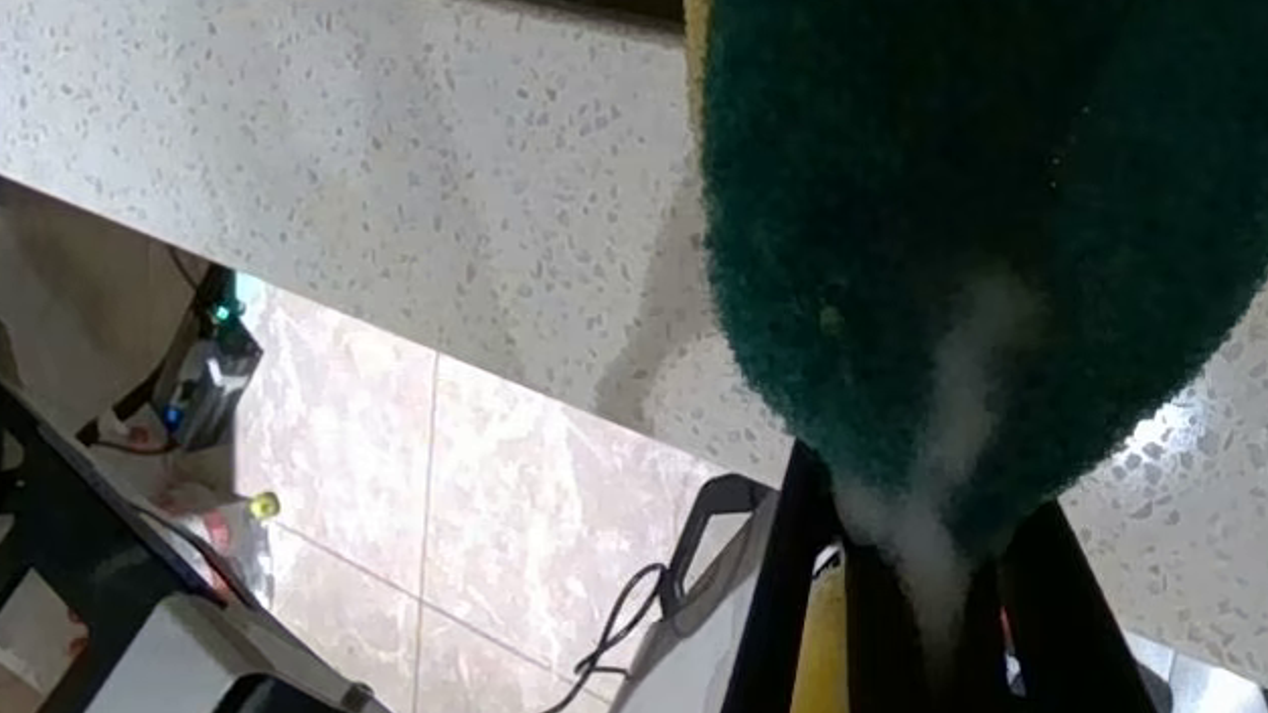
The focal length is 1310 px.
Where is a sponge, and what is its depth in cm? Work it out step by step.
Position in the image: (1046, 69)
Edge pixels: (693, 67), (1250, 295)
Span in pixels = √((1250 − 693)² + (295 − 67)²) = 602 px
Actual span ≈ 4.3 cm
Distance from the camera = focal length × actual span / span in pixels = 1310 × 4.3 / 602 = 9.4 cm
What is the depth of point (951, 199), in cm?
9.1
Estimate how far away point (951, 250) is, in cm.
9.1
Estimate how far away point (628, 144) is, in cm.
32.4
